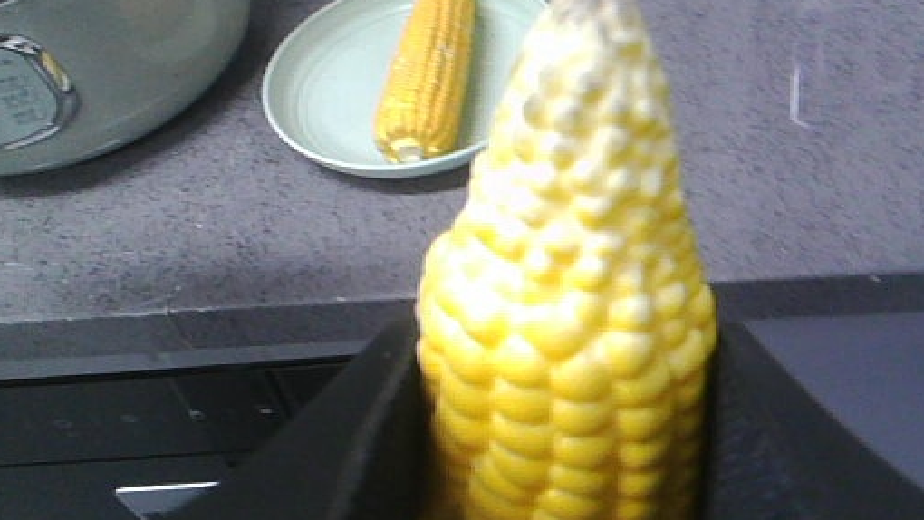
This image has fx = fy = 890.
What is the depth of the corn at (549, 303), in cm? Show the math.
True span ≈ 3.6 cm
Endpoints: (419, 301), (713, 307)
Span in pixels = √((713 − 419)² + (307 − 301)²) = 294 px
Distance from the camera = focal length × true span ÷ span in pixels = 890 × 3.6 ÷ 294 = 10.9 cm
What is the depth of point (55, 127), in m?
0.525
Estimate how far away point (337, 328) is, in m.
0.499
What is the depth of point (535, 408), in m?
0.101
